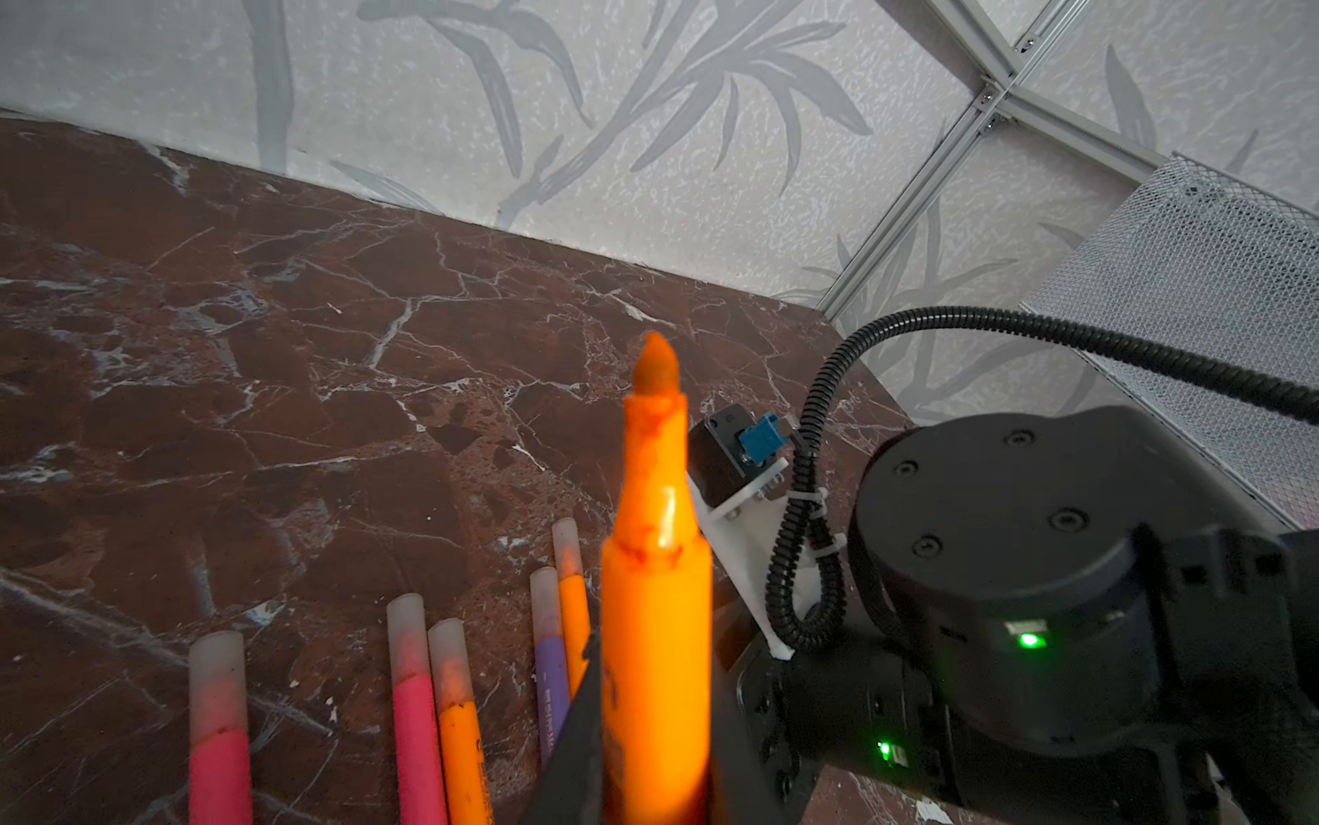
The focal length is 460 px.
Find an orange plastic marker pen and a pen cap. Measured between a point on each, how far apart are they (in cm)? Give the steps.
Orange plastic marker pen: at (657, 551), depth: about 5.6 cm
Pen cap: at (547, 623), depth: about 24.2 cm
Difference across the image: about 10.5 cm
Depth difference = 24.2 - 5.6 = 18.6 cm
Total distance = sqrt(difference across the image^2 + depth difference^2) = sqrt(10.5^2 + 18.6^2) = 21.4 cm
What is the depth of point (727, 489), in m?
0.19
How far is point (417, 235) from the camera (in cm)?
42.4
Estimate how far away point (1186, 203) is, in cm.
47.6
